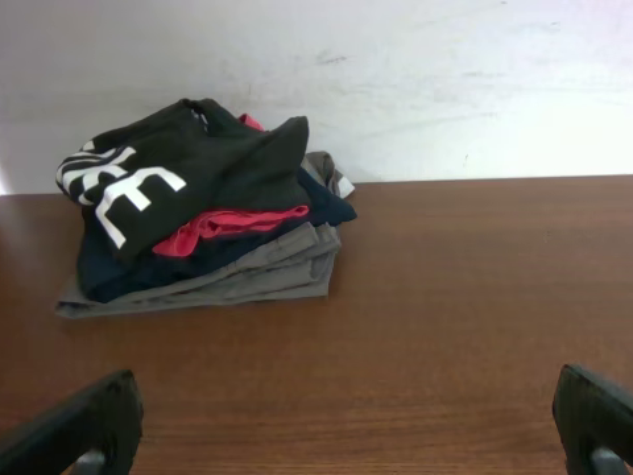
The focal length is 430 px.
Distance, the spot at pixel x=125, y=155 to the white wall at x=521, y=79 in millimetres? Number only.
486

How far back from the lens is the white wall at x=521, y=79 in millimetres? Number only.
540

I'd like the distance from the camera to the spot at pixel x=67, y=151. [millimetres] Number only.
650

How distant is the spot at pixel x=507, y=169 from the spot at pixel x=67, y=151 in millimetres? Number only.
640

